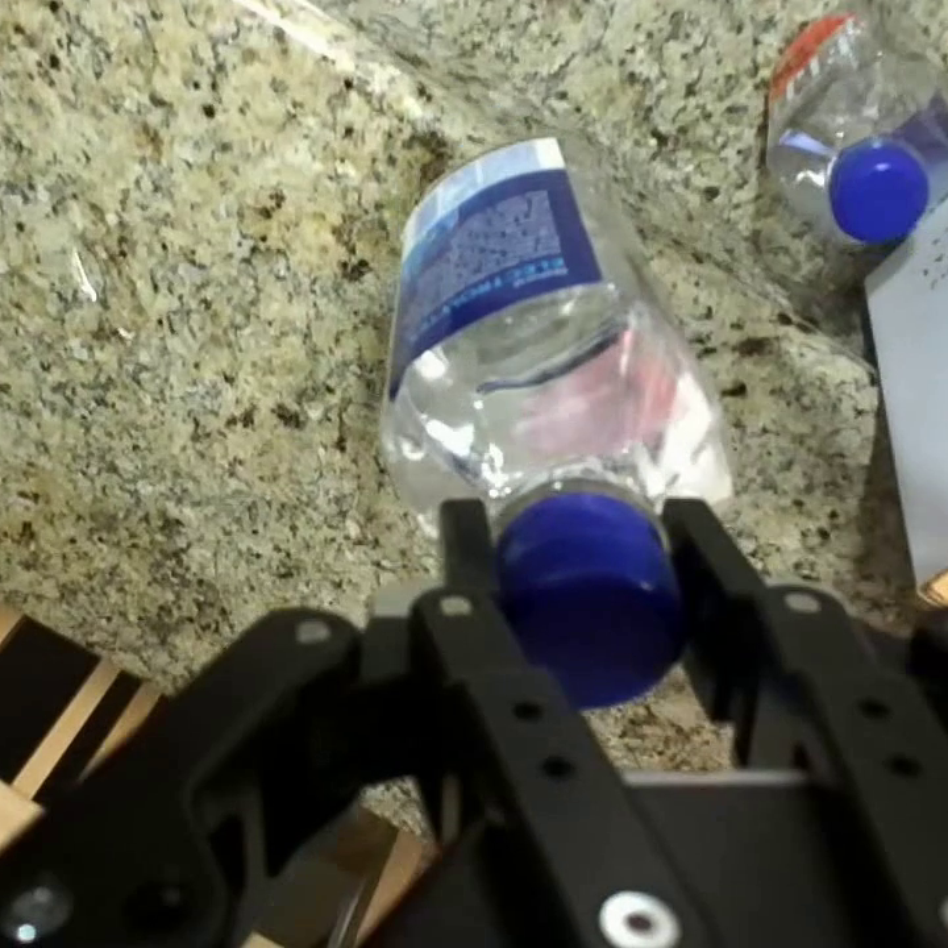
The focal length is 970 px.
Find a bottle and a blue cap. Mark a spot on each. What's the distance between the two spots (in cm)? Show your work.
Bottle: pixel (870, 129), depth ≈ 35.0 cm
Blue cap: pixel (590, 594), depth ≈ 14.8 cm
Offset in the image plane ≈ 20.1 cm
Depth offset = 35.0 - 14.8 = 20.2 cm
Straight-line distance = √(offset in the image plane² + depth offset²) = √(20.1² + 20.2²) = 28.5 cm
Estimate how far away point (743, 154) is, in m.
0.498
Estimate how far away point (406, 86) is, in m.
0.419
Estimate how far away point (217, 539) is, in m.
0.612
